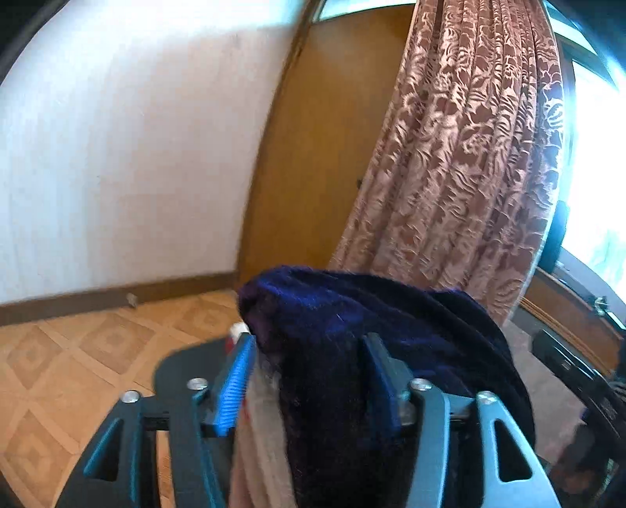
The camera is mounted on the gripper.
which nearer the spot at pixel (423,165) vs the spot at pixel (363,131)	the spot at pixel (423,165)
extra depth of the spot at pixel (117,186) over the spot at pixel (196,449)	73.7cm
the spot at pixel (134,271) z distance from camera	104.4cm
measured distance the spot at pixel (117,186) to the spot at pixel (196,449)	119.6cm
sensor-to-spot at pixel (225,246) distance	141.4cm
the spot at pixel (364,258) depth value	71.7cm
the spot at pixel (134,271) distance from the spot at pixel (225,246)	58.8cm
